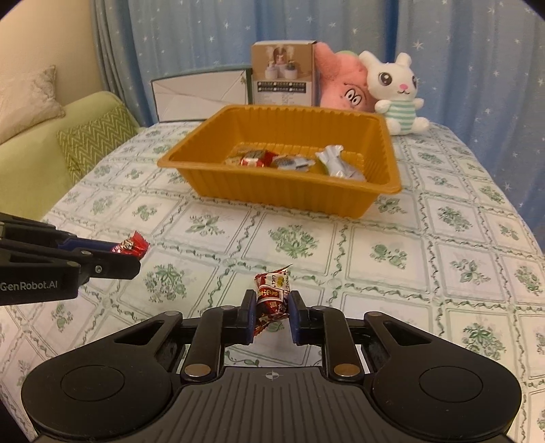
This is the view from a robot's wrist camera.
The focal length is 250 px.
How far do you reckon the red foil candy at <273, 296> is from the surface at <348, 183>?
about 135 millimeters
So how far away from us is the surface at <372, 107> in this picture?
about 474 millimeters
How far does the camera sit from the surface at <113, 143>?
about 995 millimeters
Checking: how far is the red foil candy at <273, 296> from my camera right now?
about 136 millimeters
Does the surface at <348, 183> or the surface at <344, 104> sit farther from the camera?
the surface at <344, 104>
